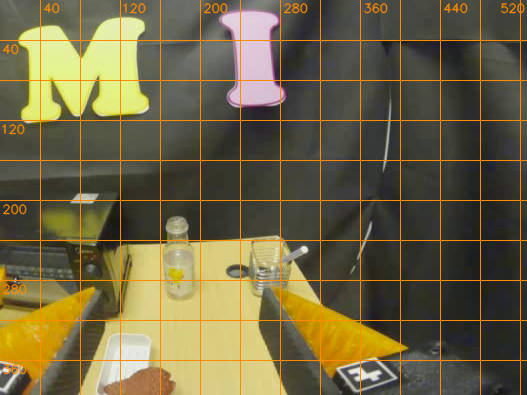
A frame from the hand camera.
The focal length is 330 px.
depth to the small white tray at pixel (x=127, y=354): 43.3 centimetres
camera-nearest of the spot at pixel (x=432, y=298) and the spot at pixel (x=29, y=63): the spot at pixel (x=29, y=63)
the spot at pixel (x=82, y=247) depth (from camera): 44.7 centimetres
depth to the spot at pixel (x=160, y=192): 84.3 centimetres
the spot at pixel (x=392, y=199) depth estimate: 96.7 centimetres
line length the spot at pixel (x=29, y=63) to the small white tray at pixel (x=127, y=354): 80.6 centimetres
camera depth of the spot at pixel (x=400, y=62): 82.6 centimetres
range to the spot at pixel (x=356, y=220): 106.4 centimetres
